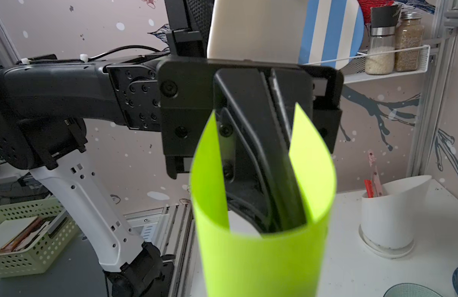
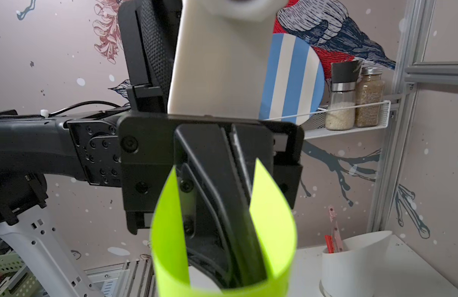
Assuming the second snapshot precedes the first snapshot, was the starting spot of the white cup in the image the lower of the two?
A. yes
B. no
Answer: A
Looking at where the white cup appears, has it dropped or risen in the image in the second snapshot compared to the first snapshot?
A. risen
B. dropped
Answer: B
